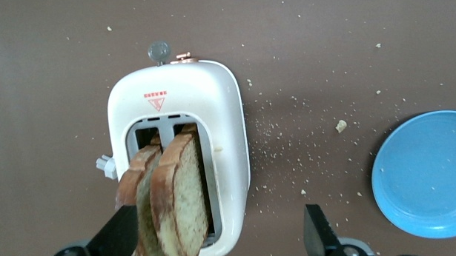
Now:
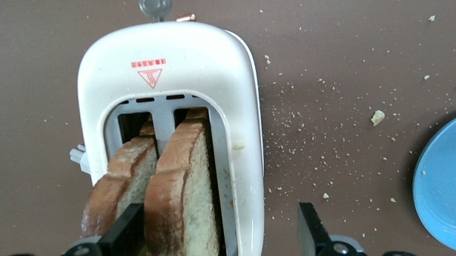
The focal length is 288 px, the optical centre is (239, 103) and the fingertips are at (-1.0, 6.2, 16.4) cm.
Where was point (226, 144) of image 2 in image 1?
[210, 148]
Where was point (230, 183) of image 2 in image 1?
[214, 176]
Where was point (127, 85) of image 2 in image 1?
[141, 109]
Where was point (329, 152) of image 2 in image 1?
[303, 155]
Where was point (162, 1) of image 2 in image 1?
[163, 50]
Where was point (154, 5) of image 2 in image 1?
[158, 53]
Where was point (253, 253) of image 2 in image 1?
[234, 229]
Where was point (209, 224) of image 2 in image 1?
[198, 205]
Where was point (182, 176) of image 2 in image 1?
[174, 167]
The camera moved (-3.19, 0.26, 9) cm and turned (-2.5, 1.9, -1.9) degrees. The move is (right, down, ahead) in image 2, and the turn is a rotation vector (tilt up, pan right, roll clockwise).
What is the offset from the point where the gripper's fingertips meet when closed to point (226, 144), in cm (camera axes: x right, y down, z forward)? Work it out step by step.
In image 1: (210, 148)
Lens distortion: small
Without the rotation = (210, 148) rotated by (2.5, -1.9, 1.9) degrees = (199, 134)
Disparity in x = 199 - 226 = -27 px
Pixels from centre = 199 - 239 = -40 px
Depth = (focal length * move right - pixels from centre * move ahead) / disparity = (288 * (-3.19) - (-40) * 9) / (-27) = (-918.72 - (-360)) / (-27) = -558.72 / (-27) = 20.7 cm
Right of the camera = (x - centre x) * depth / focal length = (226 - 239) * 20.7 / 288 = -0.9 cm
Down from the camera = (y - centre y) * depth / focal length = (144 - 103) * 20.7 / 288 = 2.9 cm
Offset = (right, down, depth) - fingertips = (-0.9, 2.9, 20.7) - (-1.0, 6.2, 16.4) = (0.1, -3.3, 4.3) cm
Between the fingers? no
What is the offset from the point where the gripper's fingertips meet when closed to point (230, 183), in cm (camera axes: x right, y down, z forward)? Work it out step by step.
In image 1: (214, 176)
Lens distortion: small
Without the rotation = (214, 176) rotated by (2.5, -1.9, 1.9) degrees = (202, 162)
Disparity in x = 202 - 230 = -28 px
Pixels from centre = 202 - 239 = -37 px
Depth = (focal length * move right - pixels from centre * move ahead) / disparity = (288 * (-3.19) - (-37) * 9) / (-28) = (-918.72 - (-333)) / (-28) = -585.72 / (-28) = 20.9 cm
Right of the camera = (x - centre x) * depth / focal length = (230 - 239) * 20.9 / 288 = -0.7 cm
Down from the camera = (y - centre y) * depth / focal length = (183 - 103) * 20.9 / 288 = 5.8 cm
Offset = (right, down, depth) - fingertips = (-0.7, 5.8, 20.9) - (-1.0, 6.2, 16.4) = (0.3, -0.4, 4.5) cm
Between the fingers? no
